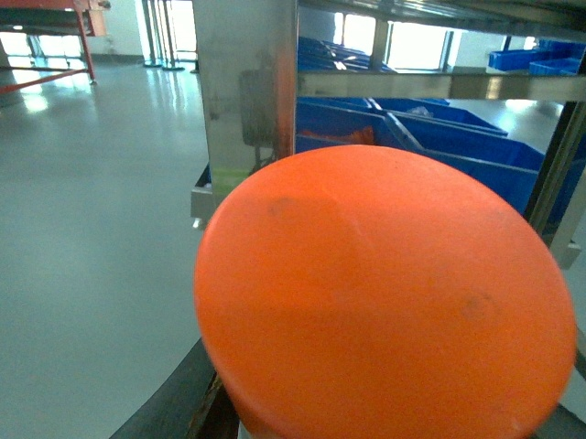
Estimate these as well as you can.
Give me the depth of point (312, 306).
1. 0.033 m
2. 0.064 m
2.
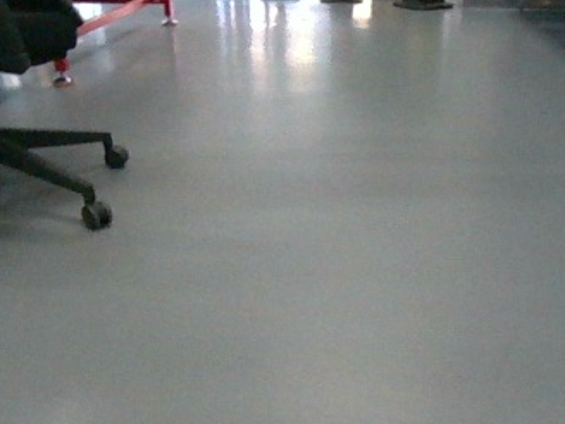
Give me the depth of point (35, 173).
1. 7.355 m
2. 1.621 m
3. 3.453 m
2.
